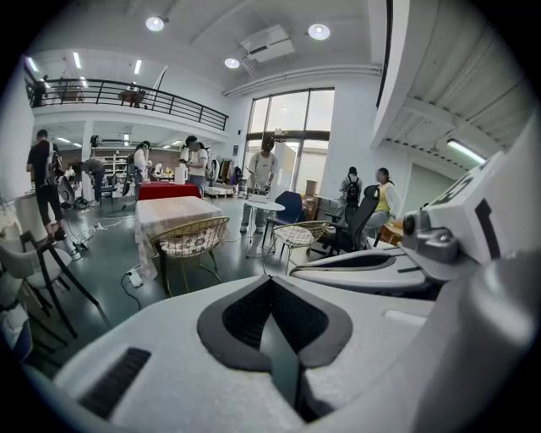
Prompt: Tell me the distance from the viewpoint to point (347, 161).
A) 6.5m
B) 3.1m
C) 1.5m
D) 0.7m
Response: B

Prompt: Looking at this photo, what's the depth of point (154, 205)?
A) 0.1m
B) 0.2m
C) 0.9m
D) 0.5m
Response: C

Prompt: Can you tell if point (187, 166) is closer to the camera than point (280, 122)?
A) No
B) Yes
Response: B

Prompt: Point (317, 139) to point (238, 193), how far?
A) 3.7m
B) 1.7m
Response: A

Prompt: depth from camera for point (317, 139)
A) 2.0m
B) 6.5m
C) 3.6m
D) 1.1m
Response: C

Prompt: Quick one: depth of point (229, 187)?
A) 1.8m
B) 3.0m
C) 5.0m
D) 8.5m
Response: C

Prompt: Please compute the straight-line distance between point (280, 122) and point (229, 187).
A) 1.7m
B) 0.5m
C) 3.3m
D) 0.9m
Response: C

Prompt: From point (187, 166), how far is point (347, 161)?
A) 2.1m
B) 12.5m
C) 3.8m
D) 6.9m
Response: C

